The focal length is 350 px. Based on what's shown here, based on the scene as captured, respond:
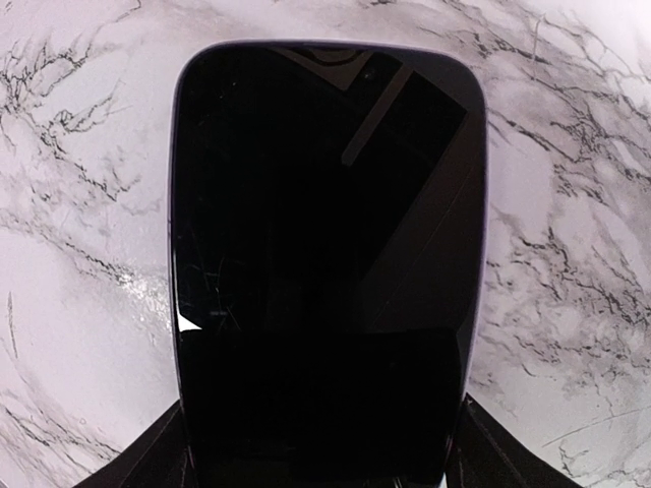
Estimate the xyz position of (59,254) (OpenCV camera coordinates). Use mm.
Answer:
(-90, 5, 100)

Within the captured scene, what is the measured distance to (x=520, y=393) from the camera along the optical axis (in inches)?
3.73

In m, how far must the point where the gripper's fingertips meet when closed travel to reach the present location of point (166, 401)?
0.052

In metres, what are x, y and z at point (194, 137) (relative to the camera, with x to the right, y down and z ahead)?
(-0.027, -0.023, 0.073)

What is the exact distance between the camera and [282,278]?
0.076 m

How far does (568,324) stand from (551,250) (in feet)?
0.087

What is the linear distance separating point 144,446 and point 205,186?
0.062m

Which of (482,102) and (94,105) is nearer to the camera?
(482,102)

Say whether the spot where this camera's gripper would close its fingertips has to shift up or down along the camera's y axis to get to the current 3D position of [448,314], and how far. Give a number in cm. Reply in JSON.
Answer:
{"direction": "up", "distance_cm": 3.4}

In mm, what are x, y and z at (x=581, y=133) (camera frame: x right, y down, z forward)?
(87, -36, 89)

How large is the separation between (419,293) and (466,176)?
0.029m

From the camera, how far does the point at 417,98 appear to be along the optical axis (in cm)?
7.3

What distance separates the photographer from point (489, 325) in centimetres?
9.4

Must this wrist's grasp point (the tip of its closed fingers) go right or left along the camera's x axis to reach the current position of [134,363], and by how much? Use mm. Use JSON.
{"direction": "left", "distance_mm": 61}

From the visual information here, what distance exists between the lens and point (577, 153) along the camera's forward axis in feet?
0.294

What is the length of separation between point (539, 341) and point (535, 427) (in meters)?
0.034

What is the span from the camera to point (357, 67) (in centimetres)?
7.2

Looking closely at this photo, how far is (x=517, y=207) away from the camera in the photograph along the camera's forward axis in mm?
92

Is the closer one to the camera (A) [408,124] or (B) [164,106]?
(A) [408,124]

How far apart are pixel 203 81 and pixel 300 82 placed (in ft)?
0.073

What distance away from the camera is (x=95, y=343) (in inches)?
3.98

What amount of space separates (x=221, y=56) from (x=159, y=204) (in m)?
0.048

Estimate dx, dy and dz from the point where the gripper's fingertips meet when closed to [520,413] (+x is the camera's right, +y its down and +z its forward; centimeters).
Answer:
(6.8, 0.6, 0.2)

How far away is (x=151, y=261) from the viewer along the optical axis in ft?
0.322
